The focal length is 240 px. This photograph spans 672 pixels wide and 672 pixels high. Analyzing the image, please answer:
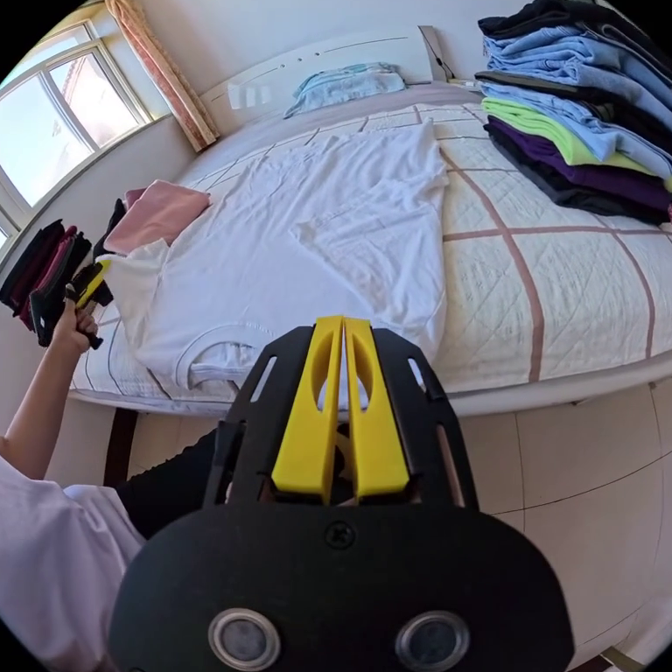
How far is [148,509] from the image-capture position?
0.22m

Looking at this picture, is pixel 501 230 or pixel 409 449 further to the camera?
pixel 501 230

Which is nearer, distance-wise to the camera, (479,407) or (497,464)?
(479,407)

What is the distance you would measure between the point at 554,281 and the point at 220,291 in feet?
1.35

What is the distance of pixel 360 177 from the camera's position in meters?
0.39

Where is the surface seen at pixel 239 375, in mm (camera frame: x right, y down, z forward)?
(-123, 49, 294)

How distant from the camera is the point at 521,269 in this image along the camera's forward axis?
0.677 feet

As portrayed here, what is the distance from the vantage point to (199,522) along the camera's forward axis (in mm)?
42

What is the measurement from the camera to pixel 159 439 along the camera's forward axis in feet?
3.17

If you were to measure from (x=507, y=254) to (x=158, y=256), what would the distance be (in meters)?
0.65

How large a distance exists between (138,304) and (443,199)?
58.3 centimetres

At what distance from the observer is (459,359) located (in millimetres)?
221

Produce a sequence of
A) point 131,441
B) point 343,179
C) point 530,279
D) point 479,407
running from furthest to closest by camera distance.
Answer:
1. point 131,441
2. point 343,179
3. point 479,407
4. point 530,279

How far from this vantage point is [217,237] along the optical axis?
42.2 centimetres

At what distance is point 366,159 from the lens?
0.44 meters

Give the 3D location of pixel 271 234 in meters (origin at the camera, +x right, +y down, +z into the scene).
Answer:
(-0.099, -0.158, 0.356)

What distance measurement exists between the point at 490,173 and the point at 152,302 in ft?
2.09

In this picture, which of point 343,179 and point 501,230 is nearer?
point 501,230

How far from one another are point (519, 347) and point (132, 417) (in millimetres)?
1654

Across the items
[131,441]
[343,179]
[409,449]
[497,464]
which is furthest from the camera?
[131,441]

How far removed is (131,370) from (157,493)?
9.40 inches

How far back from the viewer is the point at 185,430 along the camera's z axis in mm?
935

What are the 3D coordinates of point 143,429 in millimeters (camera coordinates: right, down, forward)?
(-1059, 483, 1036)
